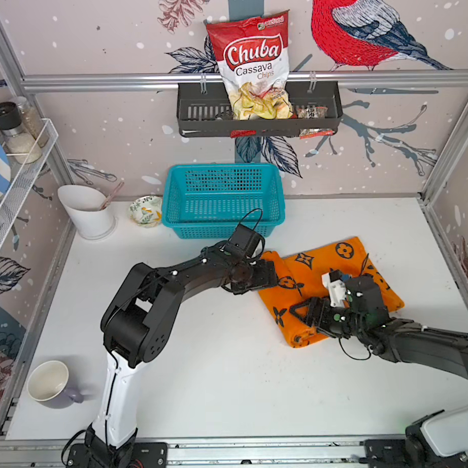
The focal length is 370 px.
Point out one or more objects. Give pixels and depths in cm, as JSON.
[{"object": "small patterned bowl", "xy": [146, 211], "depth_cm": 117.9}, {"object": "white ceramic utensil cup", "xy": [88, 207], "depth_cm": 110.8}, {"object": "teal plastic basket", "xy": [200, 201], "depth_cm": 123.5}, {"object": "white mug", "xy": [47, 378], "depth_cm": 77.9}]
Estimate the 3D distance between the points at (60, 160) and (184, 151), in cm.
38.1
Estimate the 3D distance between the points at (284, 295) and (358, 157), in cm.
54.6
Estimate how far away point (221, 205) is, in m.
1.22
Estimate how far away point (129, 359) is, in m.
0.56
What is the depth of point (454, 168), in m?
1.15
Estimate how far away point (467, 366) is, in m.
0.48
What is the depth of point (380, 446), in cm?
76.5
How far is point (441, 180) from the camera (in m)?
1.21
